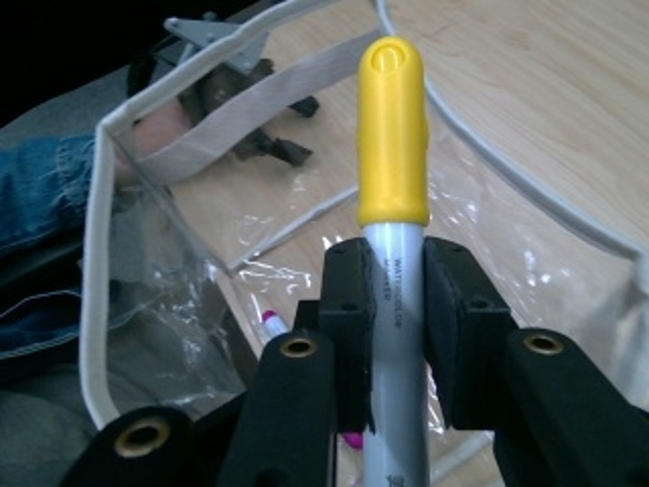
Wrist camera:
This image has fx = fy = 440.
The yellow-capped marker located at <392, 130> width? ~2 cm
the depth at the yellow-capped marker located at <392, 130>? ~11 cm
